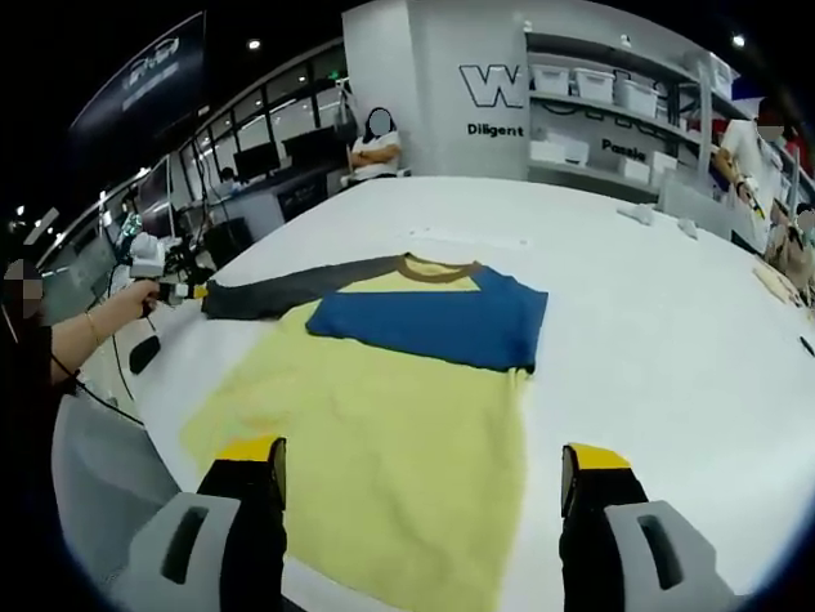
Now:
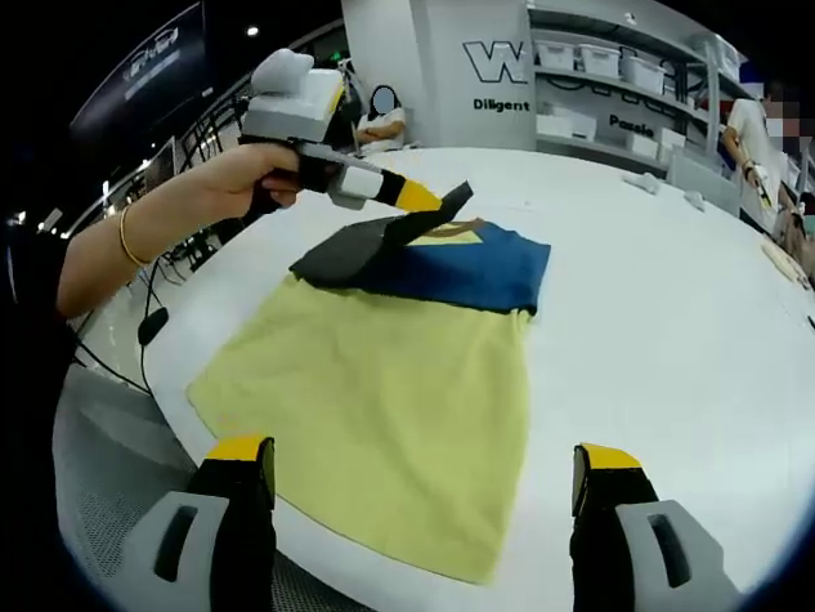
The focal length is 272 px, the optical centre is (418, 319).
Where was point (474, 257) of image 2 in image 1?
[472, 307]
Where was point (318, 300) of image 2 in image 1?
[313, 348]
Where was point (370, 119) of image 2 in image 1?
[365, 141]
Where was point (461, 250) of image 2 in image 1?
[459, 299]
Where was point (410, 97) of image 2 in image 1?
[405, 120]
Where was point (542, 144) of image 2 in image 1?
[535, 171]
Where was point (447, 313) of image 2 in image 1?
[444, 370]
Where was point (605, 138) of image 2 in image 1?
[598, 163]
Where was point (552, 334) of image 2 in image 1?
[549, 392]
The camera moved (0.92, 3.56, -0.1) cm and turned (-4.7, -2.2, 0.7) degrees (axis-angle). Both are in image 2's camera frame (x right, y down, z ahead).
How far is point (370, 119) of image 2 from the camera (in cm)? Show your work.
Same point in image 1: (365, 141)
Lens distortion: too large to triangulate
Estimated depth: about 182.8 cm
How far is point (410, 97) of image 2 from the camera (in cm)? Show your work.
Same point in image 1: (405, 120)
Lens distortion: too large to triangulate
Estimated depth: about 181.2 cm
